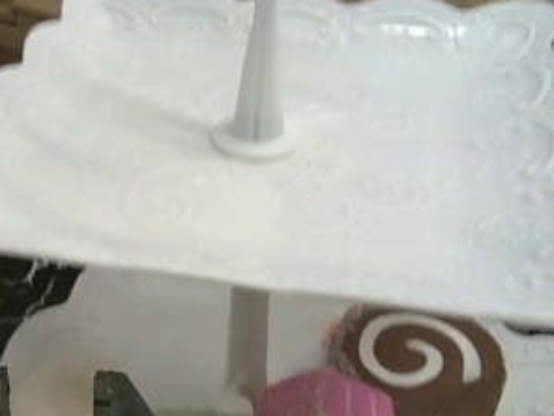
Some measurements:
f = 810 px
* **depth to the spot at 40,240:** 16 cm.
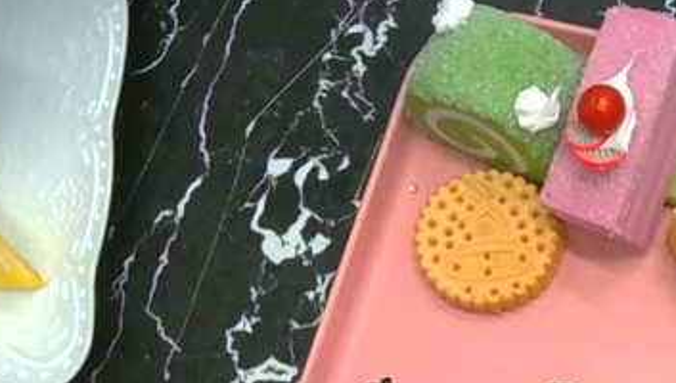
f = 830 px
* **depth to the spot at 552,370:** 26 cm.
